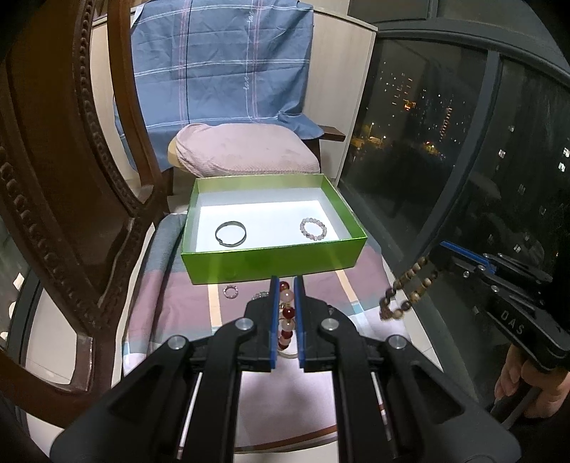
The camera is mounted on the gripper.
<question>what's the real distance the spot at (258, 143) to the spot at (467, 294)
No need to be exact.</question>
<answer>Approx. 34 in.</answer>
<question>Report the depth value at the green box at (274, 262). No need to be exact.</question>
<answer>Approx. 12 in.</answer>
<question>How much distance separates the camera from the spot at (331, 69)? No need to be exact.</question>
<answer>Approx. 36 in.</answer>
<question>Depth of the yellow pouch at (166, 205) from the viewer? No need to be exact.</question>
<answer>I don't see any yellow pouch in this image.</answer>
